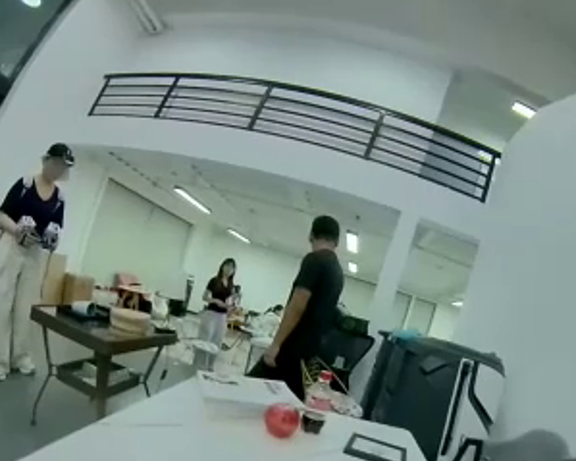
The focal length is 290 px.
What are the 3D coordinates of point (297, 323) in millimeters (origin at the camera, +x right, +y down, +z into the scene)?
(39, 512, 1621)

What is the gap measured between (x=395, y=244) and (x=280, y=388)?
2522mm

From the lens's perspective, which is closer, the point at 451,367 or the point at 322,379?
the point at 322,379

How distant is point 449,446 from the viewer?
1.04 metres

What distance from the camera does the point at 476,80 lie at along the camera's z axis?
3587 millimetres

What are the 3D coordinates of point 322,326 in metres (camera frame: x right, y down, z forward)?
(0.188, 0.561, 1.675)

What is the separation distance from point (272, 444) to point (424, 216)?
116.81 inches

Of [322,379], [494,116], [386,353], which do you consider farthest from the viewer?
[494,116]

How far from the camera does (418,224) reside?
3.16 meters

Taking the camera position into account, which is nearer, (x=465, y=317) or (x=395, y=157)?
(x=465, y=317)

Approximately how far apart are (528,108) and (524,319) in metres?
3.57

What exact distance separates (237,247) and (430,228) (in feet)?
15.51

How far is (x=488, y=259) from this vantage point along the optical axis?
237.3 centimetres

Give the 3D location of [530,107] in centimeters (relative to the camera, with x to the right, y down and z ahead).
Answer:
(311.9, -204.3, 331.3)

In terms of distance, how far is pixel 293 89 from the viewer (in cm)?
409.9

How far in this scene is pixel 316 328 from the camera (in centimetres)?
164.9

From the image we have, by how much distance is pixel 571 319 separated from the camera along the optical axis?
98.0 centimetres

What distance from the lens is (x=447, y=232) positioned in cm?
298.3

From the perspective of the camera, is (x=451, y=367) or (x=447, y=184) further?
(x=447, y=184)

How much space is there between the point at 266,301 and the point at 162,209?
318.4 cm

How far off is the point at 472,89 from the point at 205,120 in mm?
3677

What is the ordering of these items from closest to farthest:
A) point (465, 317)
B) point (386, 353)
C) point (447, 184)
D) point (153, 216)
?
point (386, 353) < point (465, 317) < point (447, 184) < point (153, 216)

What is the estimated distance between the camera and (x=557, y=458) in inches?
22.97
